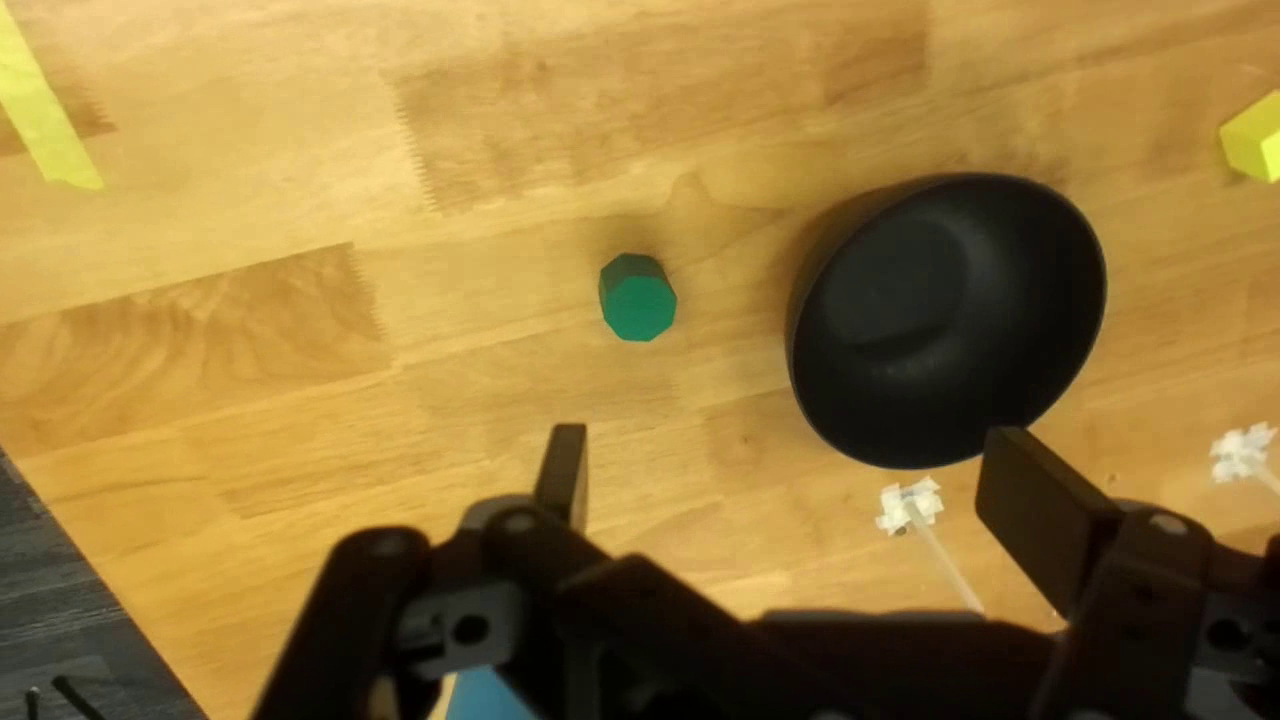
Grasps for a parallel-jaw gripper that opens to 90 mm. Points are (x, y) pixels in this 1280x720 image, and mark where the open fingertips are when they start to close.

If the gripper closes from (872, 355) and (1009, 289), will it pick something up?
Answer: No

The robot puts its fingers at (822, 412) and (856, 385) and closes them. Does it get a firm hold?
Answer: No

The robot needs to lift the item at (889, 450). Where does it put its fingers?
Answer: [[941, 285], [1053, 171]]

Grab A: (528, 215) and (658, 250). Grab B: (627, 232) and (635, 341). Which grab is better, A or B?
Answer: B

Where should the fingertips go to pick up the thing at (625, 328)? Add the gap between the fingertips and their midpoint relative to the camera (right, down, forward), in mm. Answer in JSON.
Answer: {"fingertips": [[583, 304], [686, 271]], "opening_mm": 60, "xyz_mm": [-4, -42, 407]}

